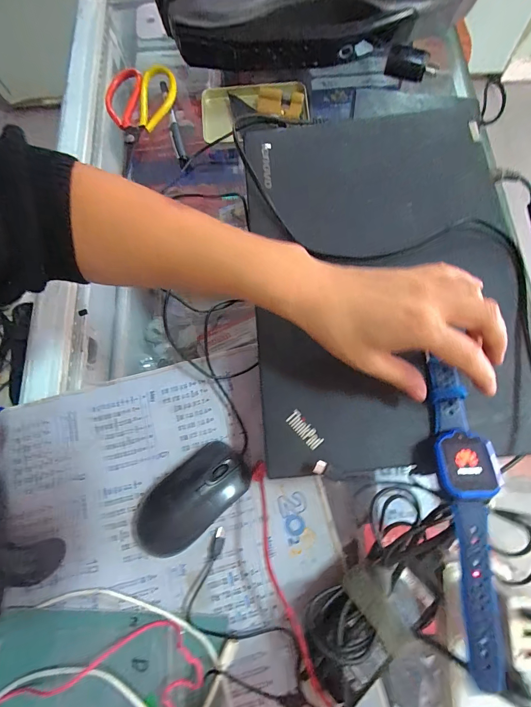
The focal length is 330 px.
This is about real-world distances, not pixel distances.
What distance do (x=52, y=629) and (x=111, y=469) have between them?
13.1 cm

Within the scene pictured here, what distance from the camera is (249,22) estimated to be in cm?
42.6

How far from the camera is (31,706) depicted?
0.848 ft

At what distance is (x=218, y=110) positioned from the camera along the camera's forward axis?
0.471m

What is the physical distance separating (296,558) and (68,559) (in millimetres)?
202

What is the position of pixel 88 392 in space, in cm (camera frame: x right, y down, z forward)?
(-17.6, 4.3, 34.4)

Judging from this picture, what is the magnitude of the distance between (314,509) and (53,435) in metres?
0.261

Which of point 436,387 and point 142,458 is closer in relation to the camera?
point 436,387

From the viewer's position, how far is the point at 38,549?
298 millimetres

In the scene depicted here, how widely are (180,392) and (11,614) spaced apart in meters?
0.227

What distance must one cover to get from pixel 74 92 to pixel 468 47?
51.39 inches

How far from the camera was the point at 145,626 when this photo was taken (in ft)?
0.864

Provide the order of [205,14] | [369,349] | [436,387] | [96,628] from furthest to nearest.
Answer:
[205,14]
[96,628]
[436,387]
[369,349]

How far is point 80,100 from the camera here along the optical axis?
0.517 m

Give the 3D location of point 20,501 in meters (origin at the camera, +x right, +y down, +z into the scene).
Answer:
(-0.222, 0.139, 0.311)

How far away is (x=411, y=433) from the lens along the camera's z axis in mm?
236

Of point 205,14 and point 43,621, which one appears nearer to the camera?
point 43,621

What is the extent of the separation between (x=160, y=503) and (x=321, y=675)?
17.6cm

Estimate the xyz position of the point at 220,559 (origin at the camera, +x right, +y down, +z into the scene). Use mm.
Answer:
(-38, 184, 280)

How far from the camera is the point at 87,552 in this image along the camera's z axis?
29.4 cm

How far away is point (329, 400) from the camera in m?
0.257

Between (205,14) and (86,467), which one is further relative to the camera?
(205,14)

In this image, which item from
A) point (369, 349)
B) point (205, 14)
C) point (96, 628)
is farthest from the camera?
point (205, 14)
